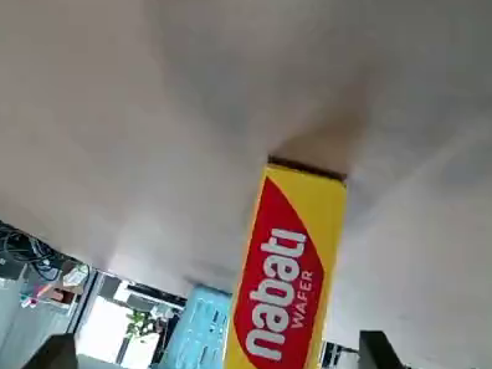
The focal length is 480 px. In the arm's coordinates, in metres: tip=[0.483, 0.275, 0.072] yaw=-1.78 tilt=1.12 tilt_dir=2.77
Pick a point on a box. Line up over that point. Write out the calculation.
Box: pixel (285, 288)
Spot straight below the gripper: (285, 137)
Offset right in the picture ≈ 0.016 m
Offset up in the picture ≈ -0.021 m
Picture right, in the arm's axes = (cos(yaw), sin(yaw)) = (cos(-1.78), sin(-1.78)) = (-0.208, -0.978)
Picture up, in the arm's axes = (-sin(yaw), cos(yaw)) = (0.978, -0.208)
Move = offset right · picture right + offset up · picture up = 0.016 · (-0.208, -0.978) + (-0.021) · (0.978, -0.208) = (-0.024, -0.011) m
New position = tip + move = (0.483, 0.275) + (-0.024, -0.011) = (0.459, 0.264) m
Distance to move = √((-0.024)² + (-0.011)²) = 0.026 m
Lined up before the move (within 0.02 m)? 0.026 ≥ 0.02, so no
